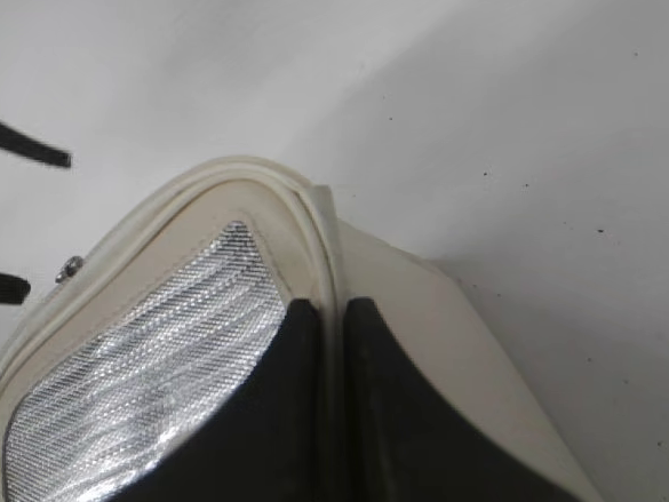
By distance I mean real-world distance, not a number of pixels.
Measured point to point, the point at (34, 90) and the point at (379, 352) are 41.6 cm apart.
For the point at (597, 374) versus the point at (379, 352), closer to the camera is the point at (379, 352).
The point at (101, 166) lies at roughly 35.9 cm from the camera.
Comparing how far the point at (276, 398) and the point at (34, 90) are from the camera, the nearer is the point at (276, 398).
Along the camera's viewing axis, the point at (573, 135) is 22.1 cm out.
